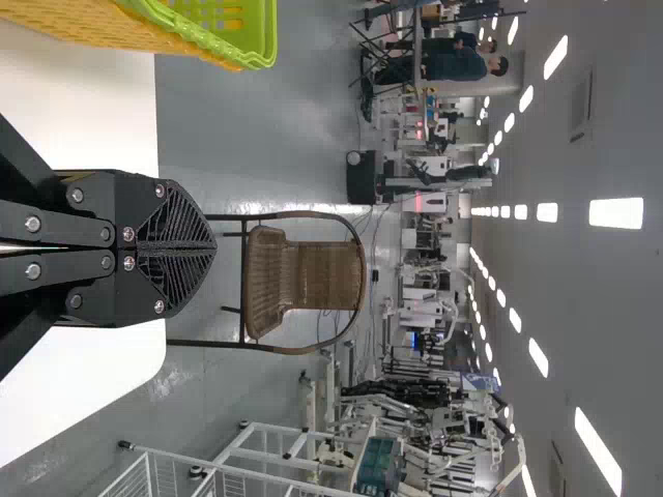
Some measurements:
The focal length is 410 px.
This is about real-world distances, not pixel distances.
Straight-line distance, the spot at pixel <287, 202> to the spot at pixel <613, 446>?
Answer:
379.7 cm.
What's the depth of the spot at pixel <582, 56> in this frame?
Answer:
484.6 cm.
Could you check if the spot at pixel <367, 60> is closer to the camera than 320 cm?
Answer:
No.
